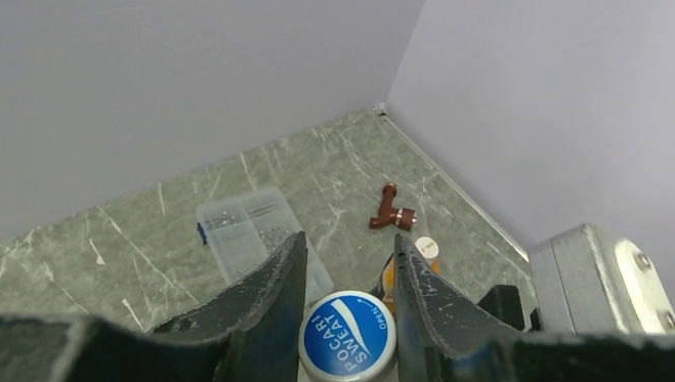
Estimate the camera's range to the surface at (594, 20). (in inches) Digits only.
24.7
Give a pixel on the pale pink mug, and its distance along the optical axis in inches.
not found
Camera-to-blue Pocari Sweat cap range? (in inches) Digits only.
5.0
